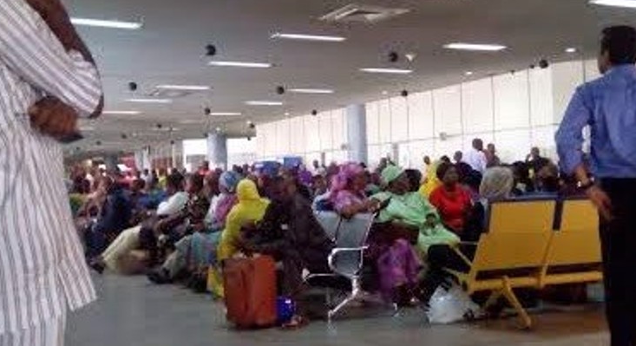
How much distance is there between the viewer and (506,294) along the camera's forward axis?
584cm

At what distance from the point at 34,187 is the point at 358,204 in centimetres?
549

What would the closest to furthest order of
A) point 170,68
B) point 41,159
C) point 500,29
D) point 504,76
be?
1. point 41,159
2. point 500,29
3. point 170,68
4. point 504,76

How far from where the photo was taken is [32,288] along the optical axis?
4.83 feet

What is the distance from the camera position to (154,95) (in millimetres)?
21423

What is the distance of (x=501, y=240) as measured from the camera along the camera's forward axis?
5678mm

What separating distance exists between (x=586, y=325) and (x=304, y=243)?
2.28m

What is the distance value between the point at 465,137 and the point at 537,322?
15460mm

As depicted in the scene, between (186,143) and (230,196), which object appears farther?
(186,143)

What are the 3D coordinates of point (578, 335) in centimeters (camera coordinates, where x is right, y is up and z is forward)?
(172, -107, 533)

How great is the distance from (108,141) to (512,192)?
3795 centimetres

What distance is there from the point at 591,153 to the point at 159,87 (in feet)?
56.0

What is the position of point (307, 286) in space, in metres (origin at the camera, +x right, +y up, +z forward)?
(-0.09, -1.03, 7.29)

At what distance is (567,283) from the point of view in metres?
6.38

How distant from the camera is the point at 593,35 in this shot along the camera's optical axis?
46.2 feet

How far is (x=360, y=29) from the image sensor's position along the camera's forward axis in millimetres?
12439

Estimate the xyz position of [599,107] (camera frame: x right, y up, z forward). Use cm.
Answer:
(114, 26, 325)

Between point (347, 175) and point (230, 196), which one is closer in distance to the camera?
point (347, 175)

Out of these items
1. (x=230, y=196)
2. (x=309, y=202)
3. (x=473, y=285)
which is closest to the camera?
(x=473, y=285)

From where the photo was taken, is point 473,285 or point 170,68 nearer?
point 473,285

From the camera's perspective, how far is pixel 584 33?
45.1 ft

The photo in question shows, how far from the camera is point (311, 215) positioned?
21.9 feet

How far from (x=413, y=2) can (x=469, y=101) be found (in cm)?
1075
